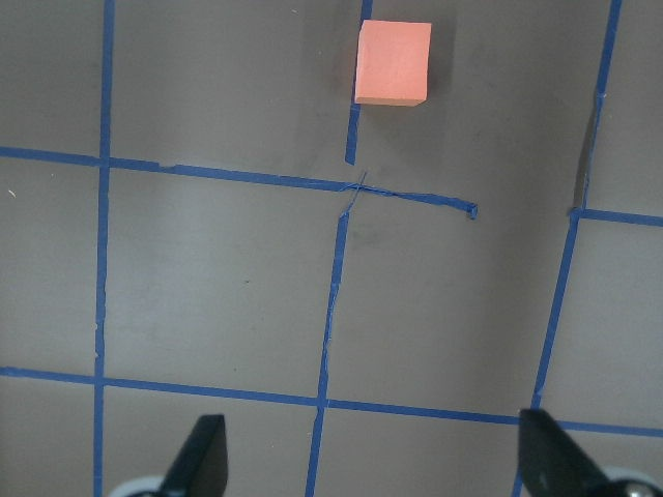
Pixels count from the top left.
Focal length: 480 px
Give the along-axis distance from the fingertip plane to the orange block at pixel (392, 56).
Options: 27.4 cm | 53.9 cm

27.4 cm

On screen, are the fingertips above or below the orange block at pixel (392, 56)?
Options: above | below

below

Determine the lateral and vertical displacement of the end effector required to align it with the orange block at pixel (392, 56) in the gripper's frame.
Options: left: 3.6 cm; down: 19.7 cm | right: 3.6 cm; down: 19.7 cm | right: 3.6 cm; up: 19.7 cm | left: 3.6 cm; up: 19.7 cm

right: 3.6 cm; up: 19.7 cm

